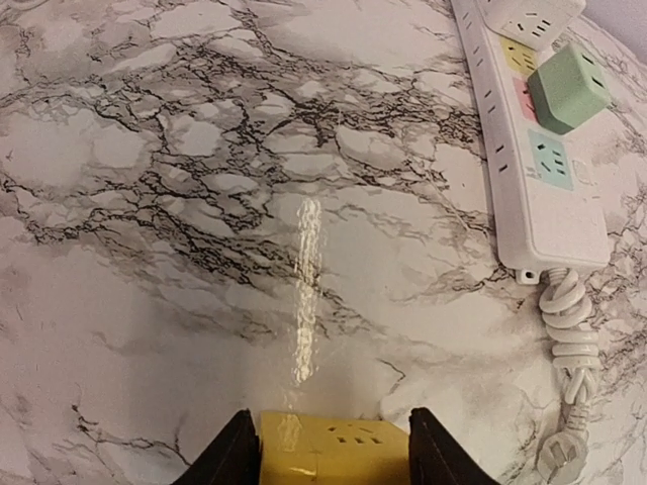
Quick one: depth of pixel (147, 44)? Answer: 166 millimetres from the camera.
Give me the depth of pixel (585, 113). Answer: It's about 149 millimetres away.
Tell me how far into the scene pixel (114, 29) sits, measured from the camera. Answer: Somewhere near 164 millimetres.
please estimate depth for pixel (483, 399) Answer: I'd say 158 millimetres.
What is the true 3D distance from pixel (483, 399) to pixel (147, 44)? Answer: roughly 285 millimetres
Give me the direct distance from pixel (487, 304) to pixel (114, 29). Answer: 289 millimetres or so.
